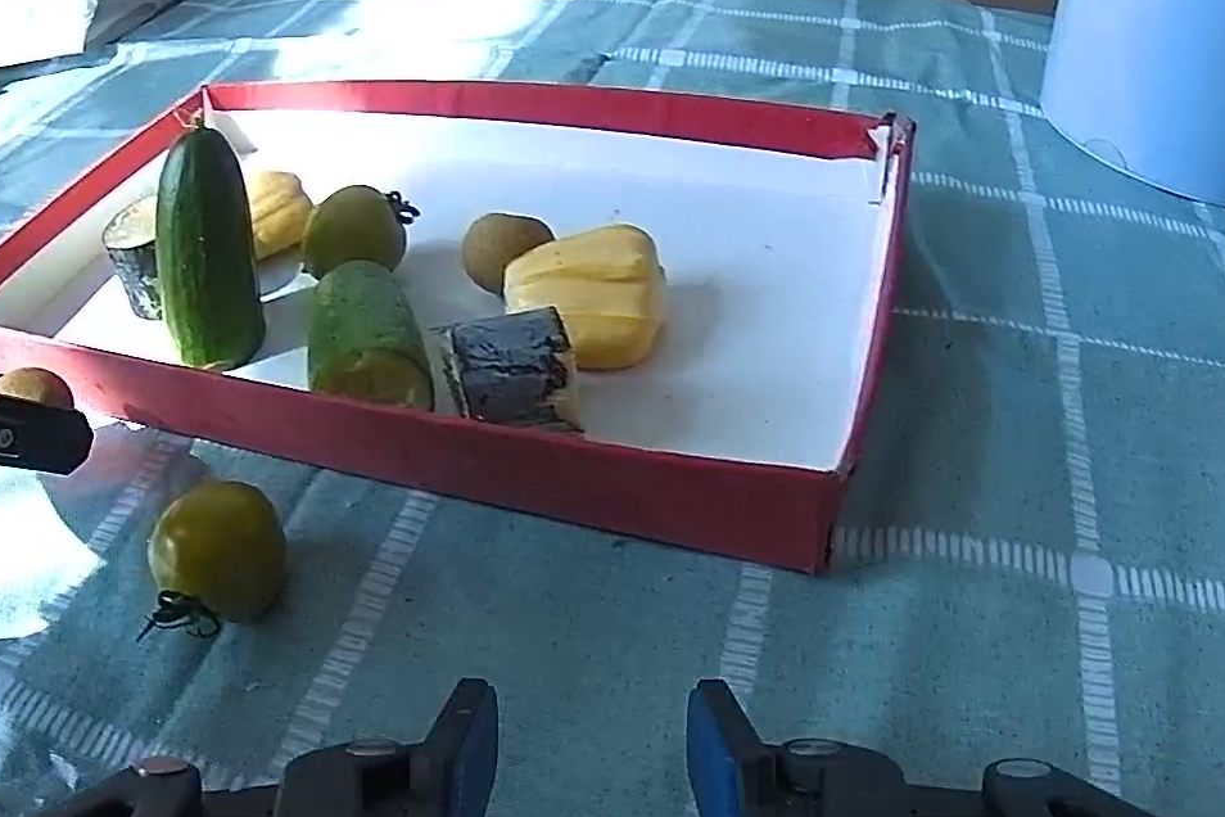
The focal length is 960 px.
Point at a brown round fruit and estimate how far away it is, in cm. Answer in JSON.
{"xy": [497, 240], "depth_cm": 30.2}
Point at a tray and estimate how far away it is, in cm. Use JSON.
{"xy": [746, 483], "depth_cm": 21.4}
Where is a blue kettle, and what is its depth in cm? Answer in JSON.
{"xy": [1196, 72], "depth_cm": 34.3}
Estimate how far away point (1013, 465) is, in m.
0.255
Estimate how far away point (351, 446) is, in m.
0.250
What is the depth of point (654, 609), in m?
0.227
